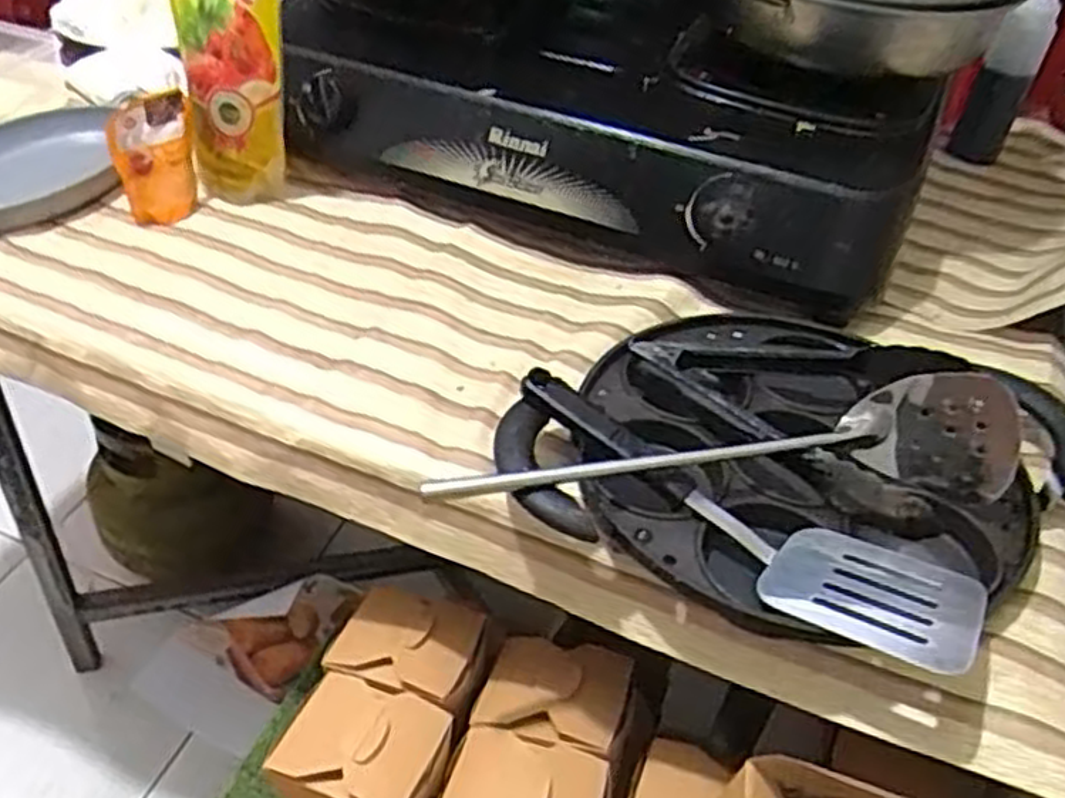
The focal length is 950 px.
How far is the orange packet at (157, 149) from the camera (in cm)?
78.4
